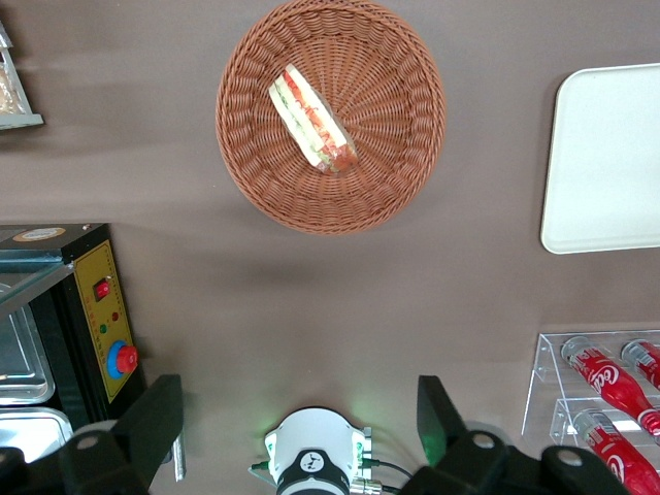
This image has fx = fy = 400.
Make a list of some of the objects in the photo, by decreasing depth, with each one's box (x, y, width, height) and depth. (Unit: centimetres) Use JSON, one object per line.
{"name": "clear acrylic rack", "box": [522, 330, 138, 141], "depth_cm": 73.2}
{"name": "silver metal tray", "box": [0, 407, 73, 55], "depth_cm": 60.2}
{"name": "white rectangular tray", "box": [541, 64, 119, 190], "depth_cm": 59.8}
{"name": "silver metal tray", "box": [0, 305, 55, 100], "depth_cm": 58.9}
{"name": "red soda bottle", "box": [561, 336, 99, 106], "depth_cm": 58.2}
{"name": "red soda bottle", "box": [573, 409, 87, 86], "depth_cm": 54.9}
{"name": "round wicker basket", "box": [217, 0, 229, 234], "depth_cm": 52.6}
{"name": "wrapped sandwich", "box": [269, 64, 89, 110], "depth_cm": 45.0}

